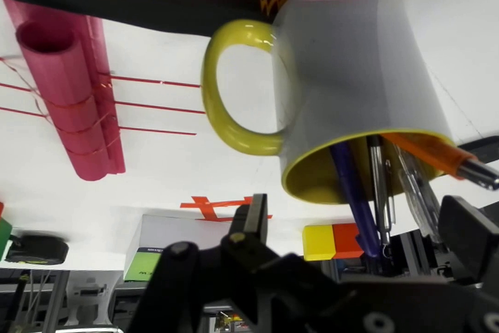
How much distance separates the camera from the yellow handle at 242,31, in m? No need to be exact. About 0.17 m.
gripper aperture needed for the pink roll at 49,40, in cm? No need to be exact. About 3 cm.
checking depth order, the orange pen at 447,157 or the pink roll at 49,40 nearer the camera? The orange pen.
